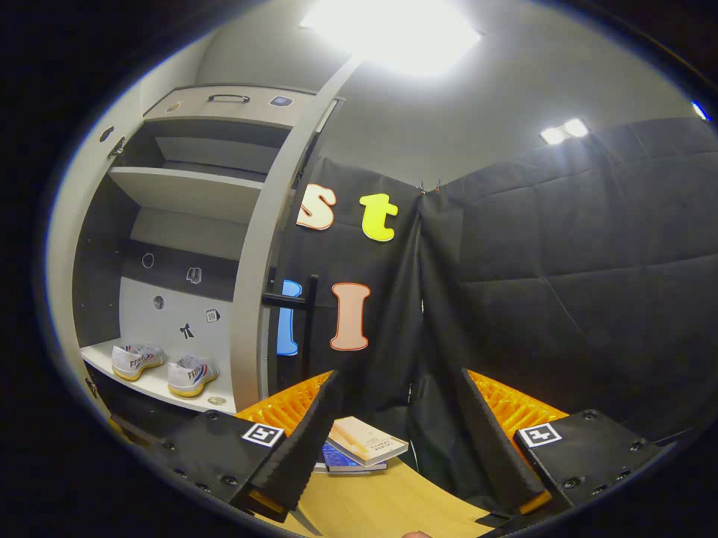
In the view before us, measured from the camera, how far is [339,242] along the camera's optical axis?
106.1 centimetres

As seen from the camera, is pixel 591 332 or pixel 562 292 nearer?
pixel 591 332

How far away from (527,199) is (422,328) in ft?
2.546

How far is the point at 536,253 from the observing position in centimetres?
55.5

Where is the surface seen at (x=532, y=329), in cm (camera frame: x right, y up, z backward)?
(46.8, -19.2, -51.0)

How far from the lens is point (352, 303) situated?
104.8 cm

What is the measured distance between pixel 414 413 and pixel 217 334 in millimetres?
944

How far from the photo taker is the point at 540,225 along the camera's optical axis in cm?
55.8

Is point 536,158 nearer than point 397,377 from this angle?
Yes

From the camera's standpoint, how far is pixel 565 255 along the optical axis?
463 mm

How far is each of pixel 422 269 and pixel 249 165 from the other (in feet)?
2.946

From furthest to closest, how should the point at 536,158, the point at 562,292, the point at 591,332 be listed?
the point at 536,158, the point at 562,292, the point at 591,332

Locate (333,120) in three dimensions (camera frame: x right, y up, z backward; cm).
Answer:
(-7.6, 37.3, -44.0)

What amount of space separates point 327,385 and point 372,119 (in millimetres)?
1533

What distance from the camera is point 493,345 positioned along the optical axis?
62.7 centimetres

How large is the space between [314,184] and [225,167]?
21.40 inches

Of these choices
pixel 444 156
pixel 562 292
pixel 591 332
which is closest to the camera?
pixel 591 332

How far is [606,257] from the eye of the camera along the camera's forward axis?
344 mm

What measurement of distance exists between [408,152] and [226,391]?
58.12 inches

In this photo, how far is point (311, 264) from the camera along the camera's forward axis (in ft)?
3.262

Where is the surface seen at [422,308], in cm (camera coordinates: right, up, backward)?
(29.2, -21.0, -108.0)

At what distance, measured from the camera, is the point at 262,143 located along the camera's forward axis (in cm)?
46.4

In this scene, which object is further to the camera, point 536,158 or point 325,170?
point 325,170
